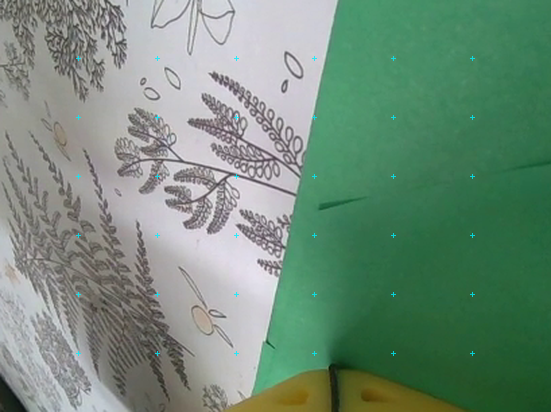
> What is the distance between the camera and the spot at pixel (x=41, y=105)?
16 centimeters
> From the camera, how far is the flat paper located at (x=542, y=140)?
5 centimeters
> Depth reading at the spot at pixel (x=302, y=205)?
8 centimeters
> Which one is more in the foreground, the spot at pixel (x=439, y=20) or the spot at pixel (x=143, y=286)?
The spot at pixel (x=439, y=20)
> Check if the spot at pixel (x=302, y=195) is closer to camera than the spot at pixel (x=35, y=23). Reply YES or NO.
YES
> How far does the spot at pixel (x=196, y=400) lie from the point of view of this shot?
15 centimeters
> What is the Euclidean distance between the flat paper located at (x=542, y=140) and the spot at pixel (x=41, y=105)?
15 centimeters
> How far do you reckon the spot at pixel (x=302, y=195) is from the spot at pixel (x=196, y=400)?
9 centimeters
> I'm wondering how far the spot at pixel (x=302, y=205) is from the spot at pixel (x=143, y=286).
8 centimeters
